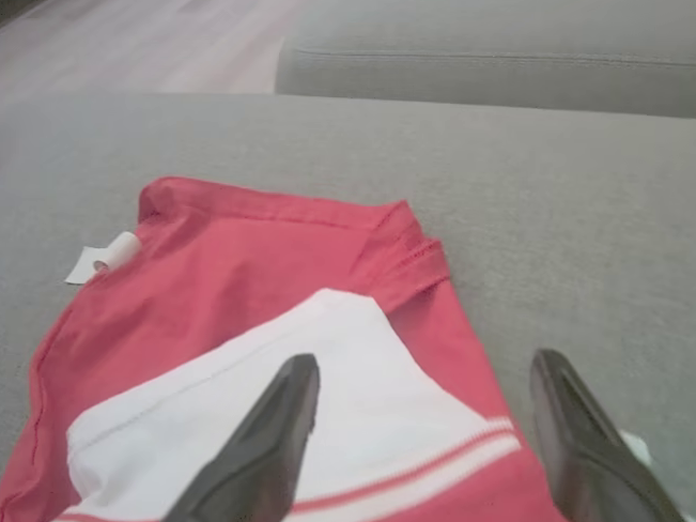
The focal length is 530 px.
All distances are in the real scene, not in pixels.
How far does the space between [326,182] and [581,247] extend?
0.16 m

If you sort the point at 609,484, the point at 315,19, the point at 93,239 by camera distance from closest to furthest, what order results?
the point at 609,484 → the point at 93,239 → the point at 315,19

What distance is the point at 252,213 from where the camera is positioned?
0.31 meters

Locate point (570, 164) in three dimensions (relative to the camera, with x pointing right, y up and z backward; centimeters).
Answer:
(12.9, 5.7, -30.1)

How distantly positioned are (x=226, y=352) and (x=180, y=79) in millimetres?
1389

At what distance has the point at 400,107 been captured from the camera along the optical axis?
404 mm

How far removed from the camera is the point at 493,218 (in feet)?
0.91

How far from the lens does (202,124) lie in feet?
1.44

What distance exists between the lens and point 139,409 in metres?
0.21

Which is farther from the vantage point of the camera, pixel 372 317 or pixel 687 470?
pixel 372 317

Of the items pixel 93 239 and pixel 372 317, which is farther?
pixel 93 239

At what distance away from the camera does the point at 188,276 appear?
10.74 inches

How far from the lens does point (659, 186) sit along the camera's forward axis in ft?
0.88

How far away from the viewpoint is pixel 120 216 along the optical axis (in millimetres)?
359

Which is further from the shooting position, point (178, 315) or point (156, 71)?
point (156, 71)

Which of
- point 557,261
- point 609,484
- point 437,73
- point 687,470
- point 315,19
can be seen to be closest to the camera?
point 609,484

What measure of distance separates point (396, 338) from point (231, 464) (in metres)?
0.13

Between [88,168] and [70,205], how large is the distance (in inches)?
1.90

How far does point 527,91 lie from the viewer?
0.50 meters

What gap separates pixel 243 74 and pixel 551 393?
145.3 cm

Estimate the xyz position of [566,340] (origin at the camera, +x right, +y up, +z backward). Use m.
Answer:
(0.091, -0.033, -0.210)

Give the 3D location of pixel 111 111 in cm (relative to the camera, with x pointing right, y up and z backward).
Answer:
(-20.4, 12.8, -50.4)

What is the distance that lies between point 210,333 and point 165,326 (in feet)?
0.08
